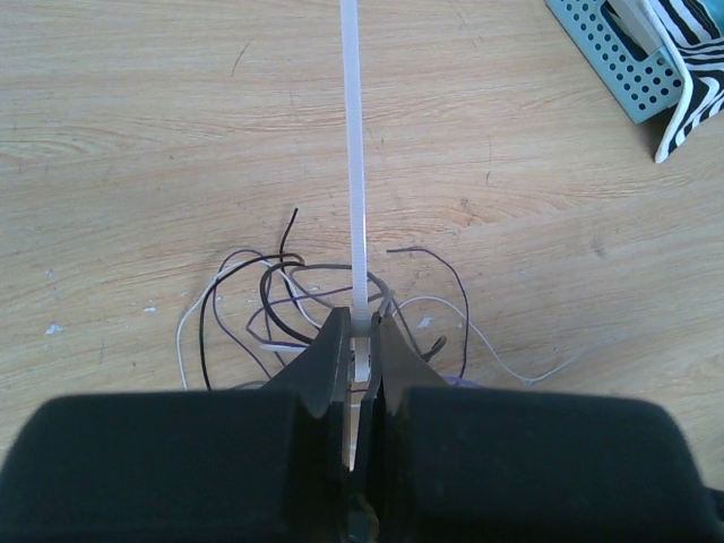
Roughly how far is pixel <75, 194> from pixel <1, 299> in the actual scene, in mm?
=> 94 mm.
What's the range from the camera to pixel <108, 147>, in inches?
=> 14.4 in.
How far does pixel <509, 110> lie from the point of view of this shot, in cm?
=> 49.0 cm.
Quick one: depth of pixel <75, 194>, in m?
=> 0.352 m.
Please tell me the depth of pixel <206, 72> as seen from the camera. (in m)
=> 0.405 m.
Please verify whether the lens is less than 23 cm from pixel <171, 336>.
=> No.
